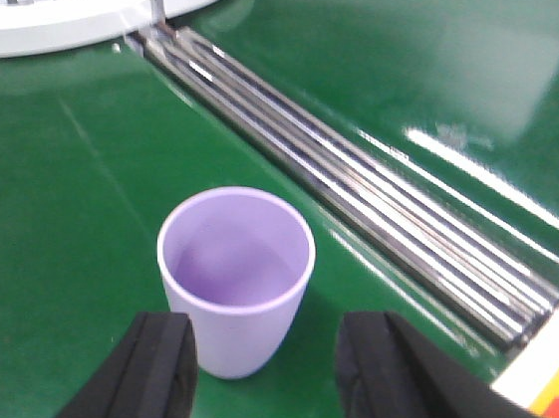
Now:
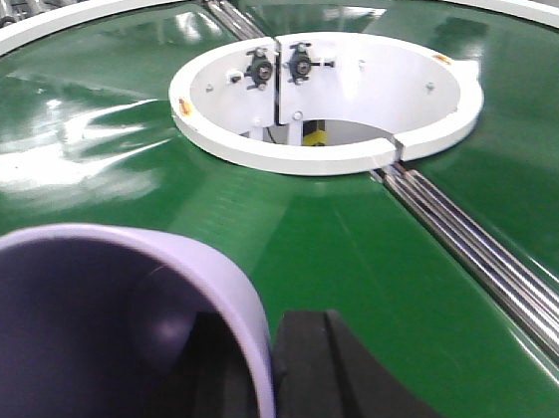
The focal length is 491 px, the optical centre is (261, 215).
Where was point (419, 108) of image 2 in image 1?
out of view
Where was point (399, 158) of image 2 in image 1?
[162, 13]
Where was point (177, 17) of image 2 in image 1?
out of view
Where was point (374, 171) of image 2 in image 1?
[128, 36]
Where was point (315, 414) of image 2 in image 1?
on the gripper
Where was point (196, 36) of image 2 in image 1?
out of view
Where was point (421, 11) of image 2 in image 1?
out of view
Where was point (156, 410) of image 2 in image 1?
on the gripper
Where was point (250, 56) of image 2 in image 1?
out of view
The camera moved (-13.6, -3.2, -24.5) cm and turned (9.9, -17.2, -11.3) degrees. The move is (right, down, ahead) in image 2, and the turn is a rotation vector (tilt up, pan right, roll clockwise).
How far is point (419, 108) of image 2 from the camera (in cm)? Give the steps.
Match in image 1: out of view, so can't triangulate
Depth: about 116.0 cm
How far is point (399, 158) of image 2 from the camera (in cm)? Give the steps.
Match in image 1: (162, 13)
Lens distortion: small
Without the rotation = (162, 13) rotated by (-9.9, 17.2, 11.3) degrees = (343, 107)
Parallax in x = 343 - 399 = -56 px
Pixels from centre = 343 - 261 = 82 px
Depth = (focal length * move right - pixels from centre * move ahead) / parallax = (491 * (-13.6) - 82 * (-24.5)) / (-56) = (-6677.6 - (-2009)) / (-56) = -4668.6 / (-56) = 83.4 cm
